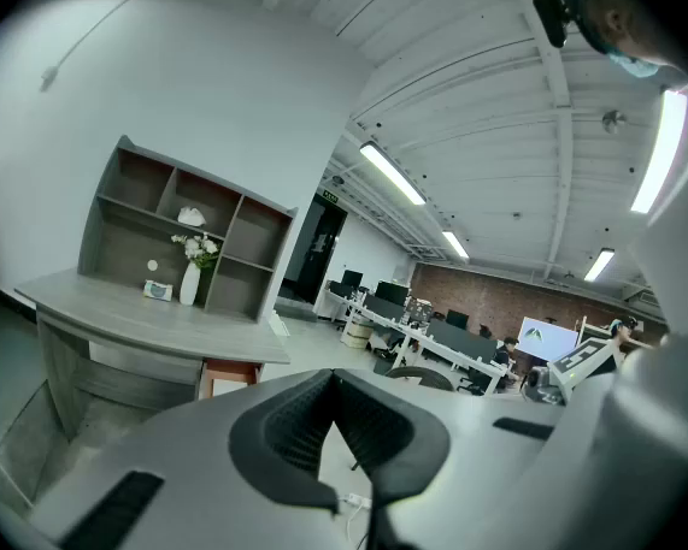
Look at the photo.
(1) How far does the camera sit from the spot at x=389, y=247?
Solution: The camera is 4.87 meters from the spot at x=389, y=247.
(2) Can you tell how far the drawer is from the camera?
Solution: Approximately 0.54 meters.
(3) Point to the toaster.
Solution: This image doesn't seem to have a toaster in it.
